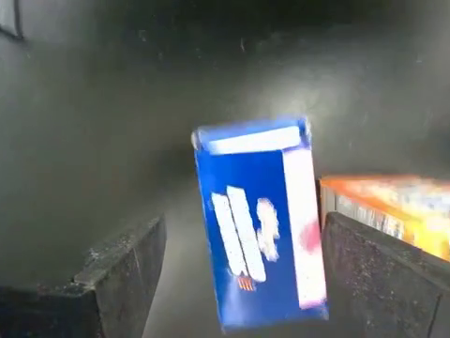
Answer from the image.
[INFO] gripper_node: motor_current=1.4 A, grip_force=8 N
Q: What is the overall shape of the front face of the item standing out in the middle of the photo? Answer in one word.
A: Rectangle
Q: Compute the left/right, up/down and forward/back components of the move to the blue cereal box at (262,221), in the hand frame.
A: 4mm to the right, 8mm up, 11mm back.
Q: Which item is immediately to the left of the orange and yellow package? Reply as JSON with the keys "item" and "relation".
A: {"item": "blue and white box", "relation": "next to"}
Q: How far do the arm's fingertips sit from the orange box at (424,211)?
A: 93mm.
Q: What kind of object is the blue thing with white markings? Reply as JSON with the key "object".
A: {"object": "box"}
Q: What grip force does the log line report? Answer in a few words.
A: 8 N
